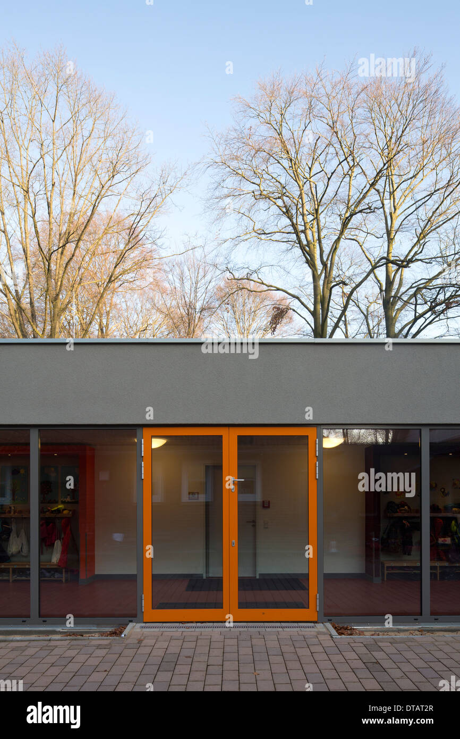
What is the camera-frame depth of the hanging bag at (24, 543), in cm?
657.0
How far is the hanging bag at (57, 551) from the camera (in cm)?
657.8
